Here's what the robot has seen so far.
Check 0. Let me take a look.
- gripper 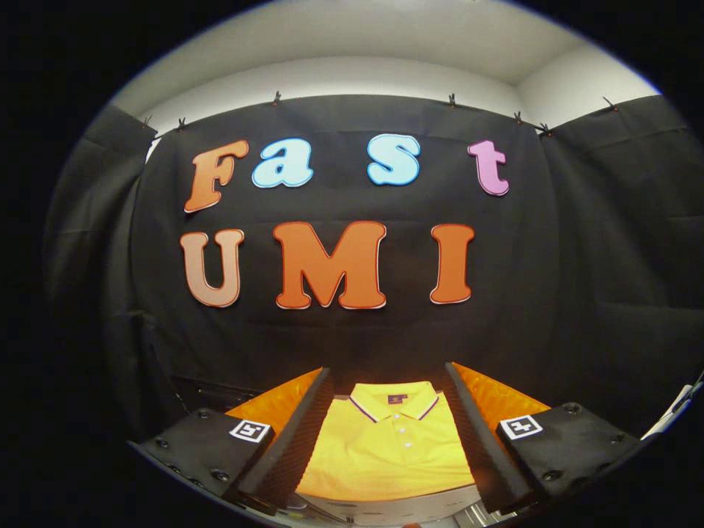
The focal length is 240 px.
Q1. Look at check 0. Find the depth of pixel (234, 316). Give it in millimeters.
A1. Around 774 millimetres.

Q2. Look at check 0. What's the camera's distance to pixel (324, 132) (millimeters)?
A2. It's 791 millimetres away.

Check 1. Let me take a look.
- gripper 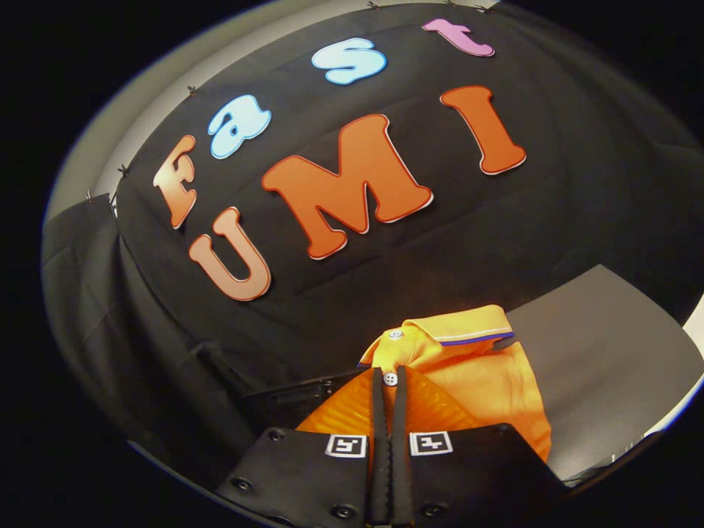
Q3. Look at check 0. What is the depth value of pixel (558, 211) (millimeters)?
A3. Pixel (558, 211) sits about 840 millimetres away.

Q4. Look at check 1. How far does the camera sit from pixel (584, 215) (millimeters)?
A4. That's 469 millimetres.

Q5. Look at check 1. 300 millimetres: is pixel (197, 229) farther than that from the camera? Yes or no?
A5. Yes

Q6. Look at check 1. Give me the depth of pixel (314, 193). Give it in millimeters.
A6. Close to 580 millimetres.

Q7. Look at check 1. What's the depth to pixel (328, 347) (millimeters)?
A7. The camera is 795 millimetres from pixel (328, 347).

